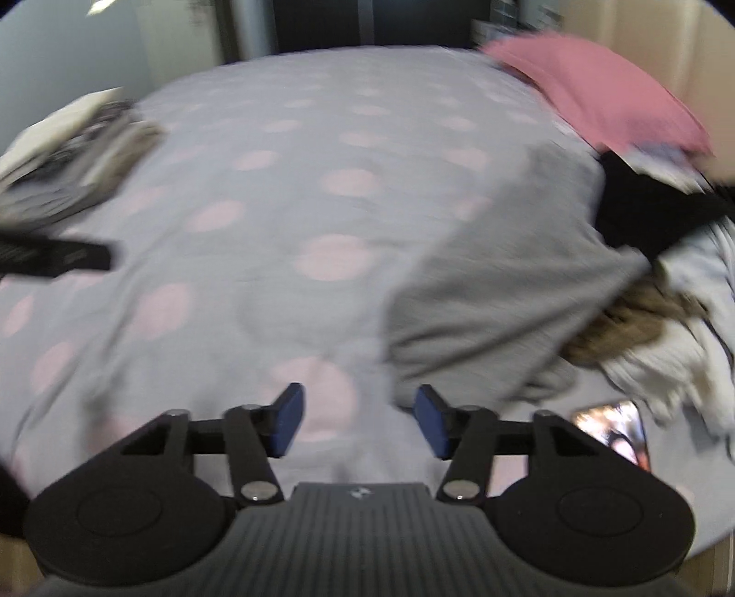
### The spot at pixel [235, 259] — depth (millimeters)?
348 millimeters.

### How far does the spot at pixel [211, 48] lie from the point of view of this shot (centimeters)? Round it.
168 centimeters.

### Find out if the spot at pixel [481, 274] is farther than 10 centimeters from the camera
Yes.

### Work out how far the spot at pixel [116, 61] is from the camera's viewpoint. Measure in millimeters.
1430 millimeters.

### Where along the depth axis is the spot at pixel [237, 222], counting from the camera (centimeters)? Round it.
39 centimeters.

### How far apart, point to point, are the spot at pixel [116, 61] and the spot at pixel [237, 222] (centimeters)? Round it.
242 centimeters.

